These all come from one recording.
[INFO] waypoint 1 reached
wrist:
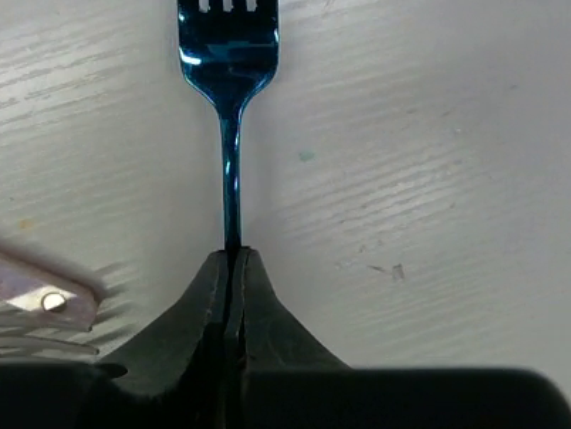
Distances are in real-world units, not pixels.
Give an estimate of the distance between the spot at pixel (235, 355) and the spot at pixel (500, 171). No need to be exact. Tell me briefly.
Approximately 11 cm.

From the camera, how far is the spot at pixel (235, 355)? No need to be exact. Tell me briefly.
8 cm or so.

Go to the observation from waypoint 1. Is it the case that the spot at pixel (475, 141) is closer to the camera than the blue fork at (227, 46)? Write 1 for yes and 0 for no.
0

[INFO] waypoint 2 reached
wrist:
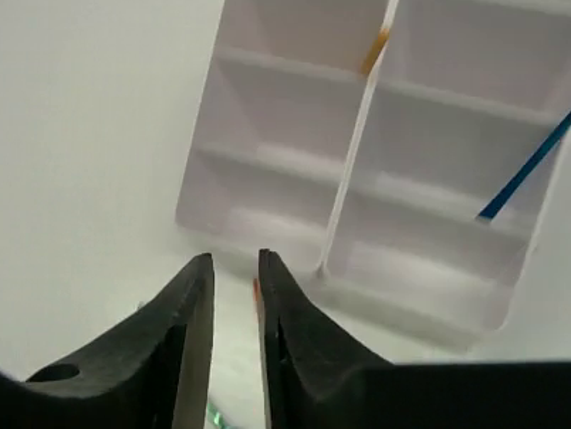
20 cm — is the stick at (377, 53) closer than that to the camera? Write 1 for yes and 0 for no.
0

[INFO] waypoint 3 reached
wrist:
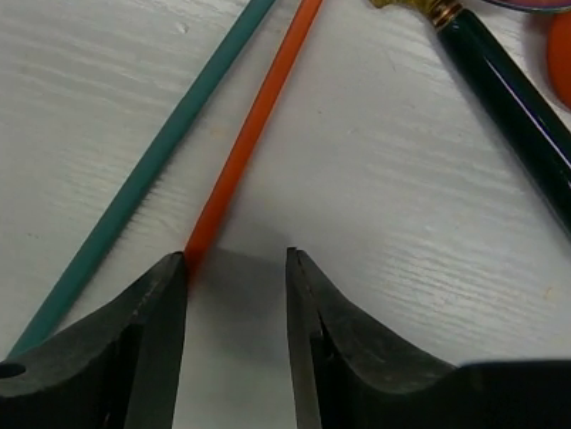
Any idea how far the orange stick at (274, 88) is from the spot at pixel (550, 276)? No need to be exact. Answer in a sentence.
The distance is about 9 cm.

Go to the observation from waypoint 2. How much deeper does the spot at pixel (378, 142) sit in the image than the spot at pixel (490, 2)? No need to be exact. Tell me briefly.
4 cm farther.

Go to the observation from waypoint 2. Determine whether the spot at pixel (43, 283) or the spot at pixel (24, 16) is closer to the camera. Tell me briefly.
The spot at pixel (43, 283).

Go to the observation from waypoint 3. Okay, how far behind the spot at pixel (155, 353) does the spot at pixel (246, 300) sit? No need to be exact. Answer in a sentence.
The spot at pixel (246, 300) is farther by 6 cm.

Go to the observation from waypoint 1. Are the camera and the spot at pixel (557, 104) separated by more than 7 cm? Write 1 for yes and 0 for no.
1

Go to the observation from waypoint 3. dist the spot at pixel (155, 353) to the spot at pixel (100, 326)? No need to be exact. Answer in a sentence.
It comes to 1 cm.

